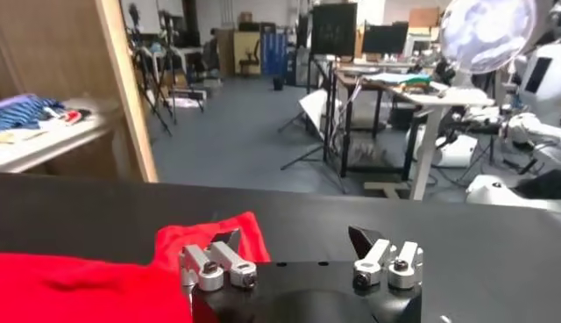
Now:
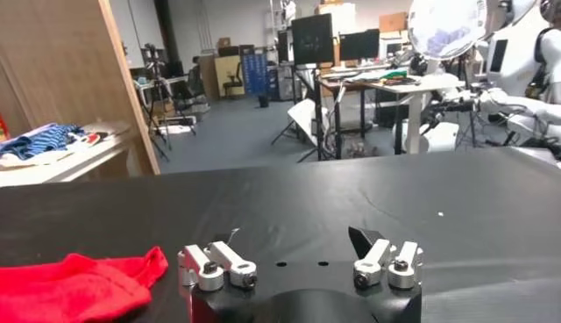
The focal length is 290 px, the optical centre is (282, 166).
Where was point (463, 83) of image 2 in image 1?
[491, 102]
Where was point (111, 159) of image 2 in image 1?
[93, 140]
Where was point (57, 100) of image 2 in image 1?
[47, 65]
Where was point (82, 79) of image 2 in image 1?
[76, 46]
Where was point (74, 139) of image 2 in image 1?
[51, 116]
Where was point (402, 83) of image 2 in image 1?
[424, 93]
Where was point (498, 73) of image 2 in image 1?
[533, 94]
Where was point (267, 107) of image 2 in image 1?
[281, 90]
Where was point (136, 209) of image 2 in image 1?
[74, 232]
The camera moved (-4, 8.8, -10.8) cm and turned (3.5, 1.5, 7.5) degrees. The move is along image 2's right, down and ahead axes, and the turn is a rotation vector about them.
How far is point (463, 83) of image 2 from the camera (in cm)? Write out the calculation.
Match in image 1: (491, 102)
Lens distortion: small
Corrected for the turn = (491, 102) rotated by (-3.5, -1.5, -7.5) degrees = (468, 96)
Shift in y = 96 - 83 = 13 px
Pixels from centre = 96 - 166 = -70 px
Depth = (focal length * move down - pixels from centre * move ahead) / shift = (290 * 8.8 - (-70) * (-10.8)) / 13 = (2552 - 756) / 13 = 1796 / 13 = 138.2 cm
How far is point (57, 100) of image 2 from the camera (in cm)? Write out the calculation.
Match in image 1: (47, 65)
Lens distortion: small
Corrected for the turn = (47, 65) rotated by (-3.5, -1.5, -7.5) degrees = (28, 114)
Shift in x = 28 - 57 = -29 px
Pixels from centre = 28 - 282 = -254 px
Depth = (focal length * move right - pixels from centre * move ahead) / shift = (290 * (-4) - (-254) * (-10.8)) / (-29) = (-1160 - 2743.2) / (-29) = -3903.2 / (-29) = 134.6 cm
